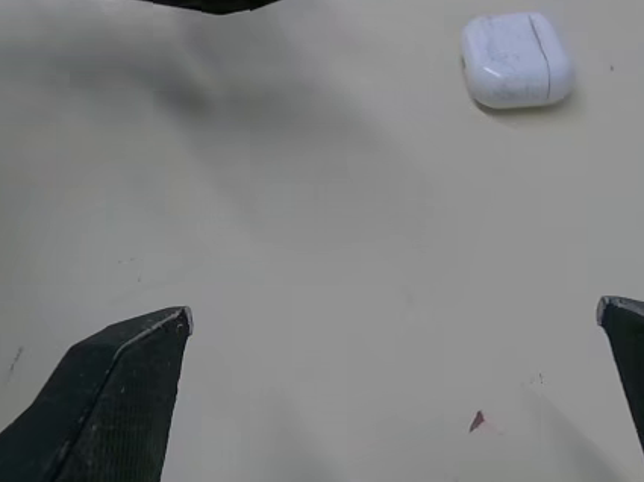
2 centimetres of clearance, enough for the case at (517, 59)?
No.

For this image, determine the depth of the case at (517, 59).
259 millimetres.

